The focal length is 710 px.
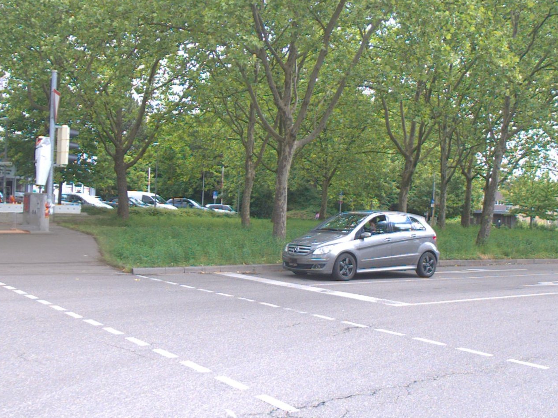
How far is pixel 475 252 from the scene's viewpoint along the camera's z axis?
24.0 metres

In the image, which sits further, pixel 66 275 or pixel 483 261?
pixel 483 261

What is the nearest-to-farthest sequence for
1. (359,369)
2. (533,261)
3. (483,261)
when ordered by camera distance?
(359,369) → (483,261) → (533,261)

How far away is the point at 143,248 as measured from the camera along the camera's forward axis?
1739 cm

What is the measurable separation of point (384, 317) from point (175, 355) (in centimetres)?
429

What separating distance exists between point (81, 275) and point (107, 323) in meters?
6.73

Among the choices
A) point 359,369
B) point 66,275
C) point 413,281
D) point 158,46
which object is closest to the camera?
point 359,369

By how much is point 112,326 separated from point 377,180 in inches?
1986

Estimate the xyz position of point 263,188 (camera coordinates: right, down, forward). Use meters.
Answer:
(-1.29, -1.64, 60.74)

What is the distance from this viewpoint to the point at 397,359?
760cm

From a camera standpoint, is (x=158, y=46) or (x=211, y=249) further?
(x=158, y=46)

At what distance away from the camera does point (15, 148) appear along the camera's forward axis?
122ft

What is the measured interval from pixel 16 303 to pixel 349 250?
8003mm

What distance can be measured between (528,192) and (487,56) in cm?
5511

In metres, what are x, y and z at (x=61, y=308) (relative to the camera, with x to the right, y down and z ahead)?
(-3.14, 1.38, 10.25)

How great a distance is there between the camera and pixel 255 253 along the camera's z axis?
19073mm

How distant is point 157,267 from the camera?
16.5m

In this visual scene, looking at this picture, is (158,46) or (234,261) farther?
(158,46)

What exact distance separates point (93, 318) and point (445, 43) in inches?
454

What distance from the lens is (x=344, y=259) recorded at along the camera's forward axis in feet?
53.9

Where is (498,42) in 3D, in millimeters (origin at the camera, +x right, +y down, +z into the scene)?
(6438, -4664, 21072)

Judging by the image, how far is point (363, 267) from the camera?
16858 millimetres

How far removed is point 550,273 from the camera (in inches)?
801
